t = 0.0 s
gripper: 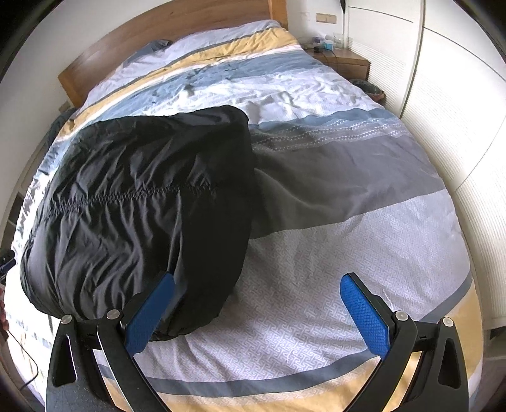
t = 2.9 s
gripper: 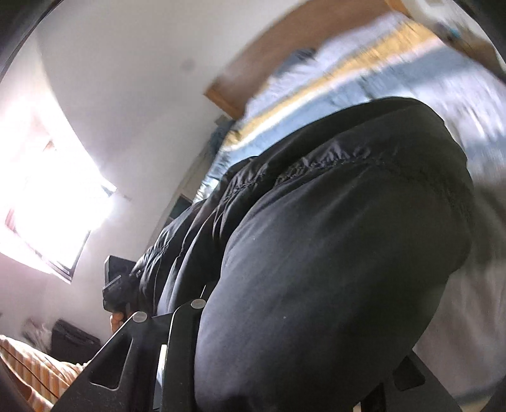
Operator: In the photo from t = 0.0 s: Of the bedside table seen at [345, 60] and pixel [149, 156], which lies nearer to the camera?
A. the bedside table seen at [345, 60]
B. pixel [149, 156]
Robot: B.
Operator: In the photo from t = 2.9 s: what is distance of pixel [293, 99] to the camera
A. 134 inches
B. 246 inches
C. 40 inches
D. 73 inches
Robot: C.
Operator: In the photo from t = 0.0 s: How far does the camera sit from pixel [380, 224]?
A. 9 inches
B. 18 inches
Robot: A.
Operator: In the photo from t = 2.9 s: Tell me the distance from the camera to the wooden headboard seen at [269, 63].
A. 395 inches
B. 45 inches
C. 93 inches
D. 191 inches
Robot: B.
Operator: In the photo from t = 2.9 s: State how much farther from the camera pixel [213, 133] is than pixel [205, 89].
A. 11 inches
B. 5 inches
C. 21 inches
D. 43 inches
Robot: A.
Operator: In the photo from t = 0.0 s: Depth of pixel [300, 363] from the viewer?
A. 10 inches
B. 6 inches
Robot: B.
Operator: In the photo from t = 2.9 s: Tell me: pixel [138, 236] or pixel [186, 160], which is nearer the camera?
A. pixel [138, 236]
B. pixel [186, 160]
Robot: A.
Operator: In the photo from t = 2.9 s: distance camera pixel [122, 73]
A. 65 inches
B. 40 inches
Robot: B.
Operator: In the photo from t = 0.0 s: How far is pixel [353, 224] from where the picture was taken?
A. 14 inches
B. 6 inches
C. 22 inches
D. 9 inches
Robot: D.
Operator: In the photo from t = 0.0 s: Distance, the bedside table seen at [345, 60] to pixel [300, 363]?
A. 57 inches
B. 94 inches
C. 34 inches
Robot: A.
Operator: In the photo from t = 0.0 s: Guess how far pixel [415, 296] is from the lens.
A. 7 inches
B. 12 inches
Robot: A.
